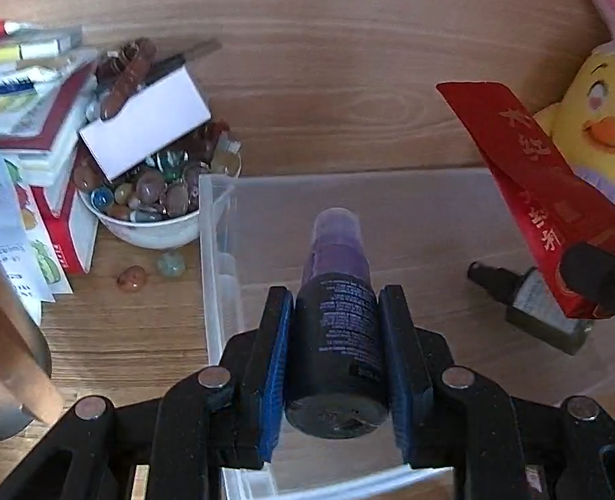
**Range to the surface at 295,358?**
Somewhere near 104 mm.

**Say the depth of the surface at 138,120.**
That's 206 mm.

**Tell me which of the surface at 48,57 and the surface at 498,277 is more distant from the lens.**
Looks like the surface at 498,277.

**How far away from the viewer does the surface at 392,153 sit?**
It's roughly 354 mm from the lens.

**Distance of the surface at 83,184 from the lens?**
Maybe 220 mm.

